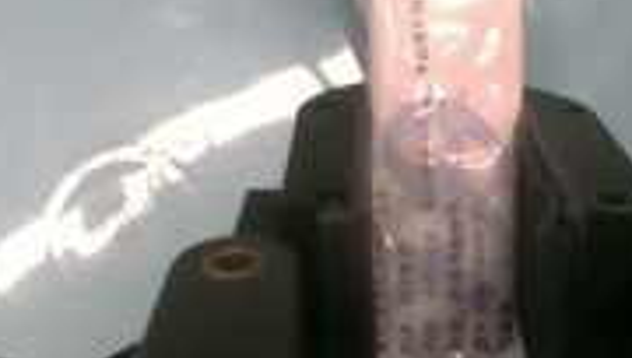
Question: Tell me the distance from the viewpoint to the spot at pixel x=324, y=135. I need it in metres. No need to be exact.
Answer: The depth is 0.09 m.

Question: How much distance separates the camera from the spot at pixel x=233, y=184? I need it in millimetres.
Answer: 117 mm.

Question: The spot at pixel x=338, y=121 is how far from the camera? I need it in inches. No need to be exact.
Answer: Its depth is about 4 in.

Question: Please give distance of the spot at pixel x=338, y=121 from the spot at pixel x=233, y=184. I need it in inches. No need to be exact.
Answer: 1 in or so.

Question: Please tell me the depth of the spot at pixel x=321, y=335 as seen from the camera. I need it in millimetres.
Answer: That's 82 mm.

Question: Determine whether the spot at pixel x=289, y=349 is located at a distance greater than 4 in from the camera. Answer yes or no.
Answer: no

